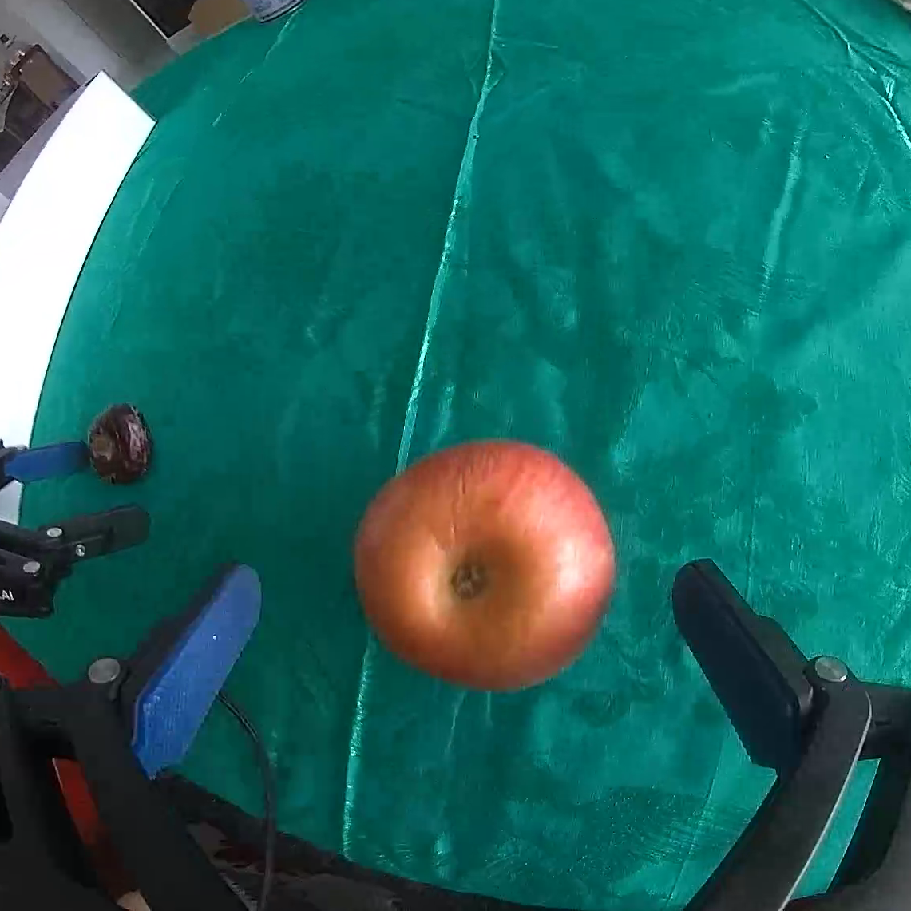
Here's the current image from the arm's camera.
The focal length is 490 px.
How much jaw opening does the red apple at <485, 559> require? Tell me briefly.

roughly 2.4 in

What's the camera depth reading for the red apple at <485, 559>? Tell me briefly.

Its depth is about 4.1 in.

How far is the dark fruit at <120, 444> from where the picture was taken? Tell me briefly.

7.9 in, roughly.

